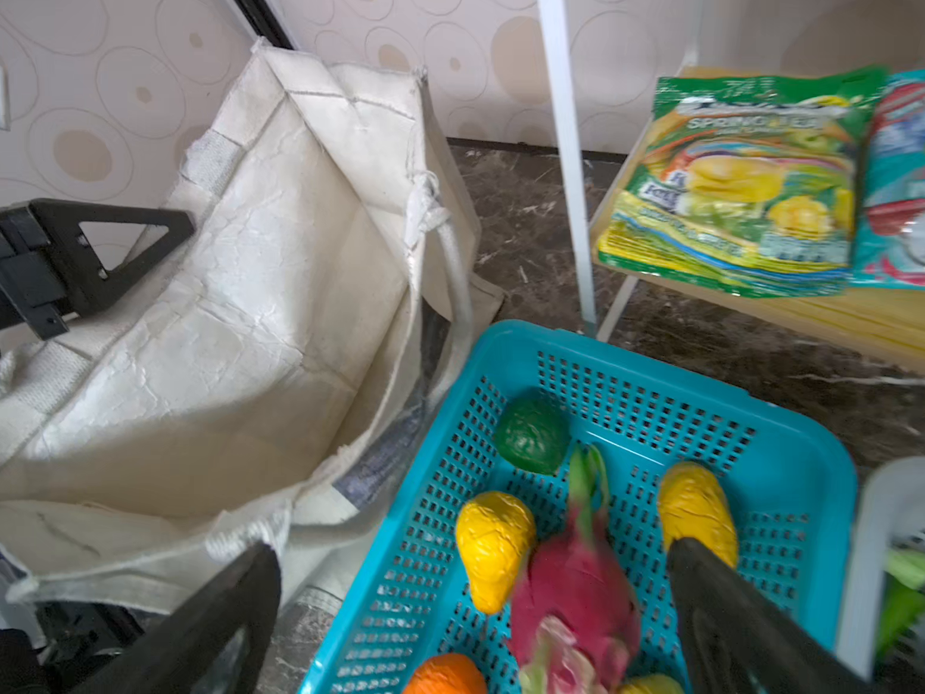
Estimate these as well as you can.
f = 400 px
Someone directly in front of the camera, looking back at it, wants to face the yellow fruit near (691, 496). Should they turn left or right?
left
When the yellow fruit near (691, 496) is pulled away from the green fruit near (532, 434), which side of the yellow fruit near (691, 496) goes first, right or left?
right
